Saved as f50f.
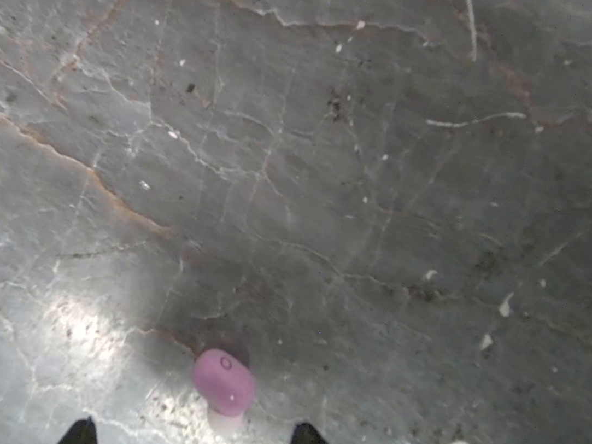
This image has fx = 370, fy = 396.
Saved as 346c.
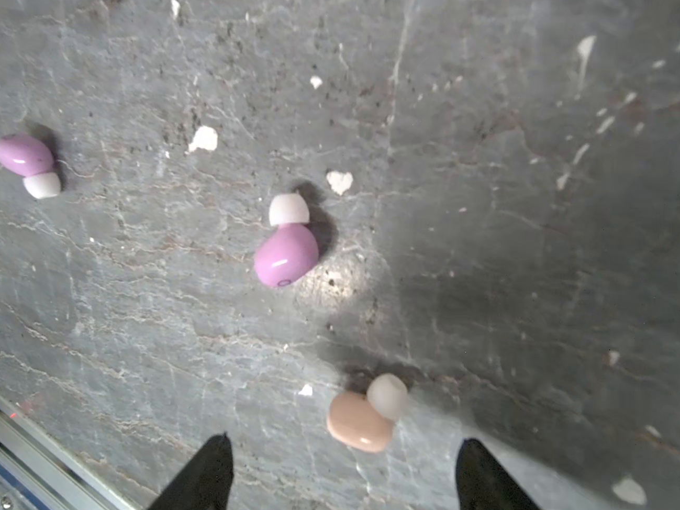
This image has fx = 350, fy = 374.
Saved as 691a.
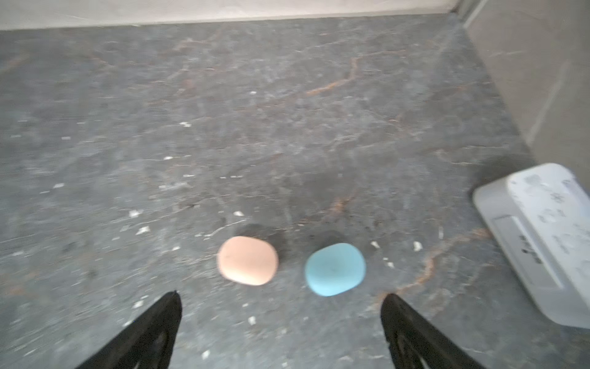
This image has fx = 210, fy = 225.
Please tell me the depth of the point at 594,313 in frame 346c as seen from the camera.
8.8 cm
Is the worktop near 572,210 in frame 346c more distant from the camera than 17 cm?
No
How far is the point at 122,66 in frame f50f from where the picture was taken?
11.2 cm
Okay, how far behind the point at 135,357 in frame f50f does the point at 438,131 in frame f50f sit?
2.2 cm
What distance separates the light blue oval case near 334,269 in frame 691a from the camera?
20.5 cm
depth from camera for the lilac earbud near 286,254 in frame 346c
10.4 cm
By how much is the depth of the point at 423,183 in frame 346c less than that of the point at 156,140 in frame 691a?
19.0 cm
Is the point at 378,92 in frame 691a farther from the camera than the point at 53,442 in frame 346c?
Yes
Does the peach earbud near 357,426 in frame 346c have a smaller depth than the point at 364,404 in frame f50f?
Yes
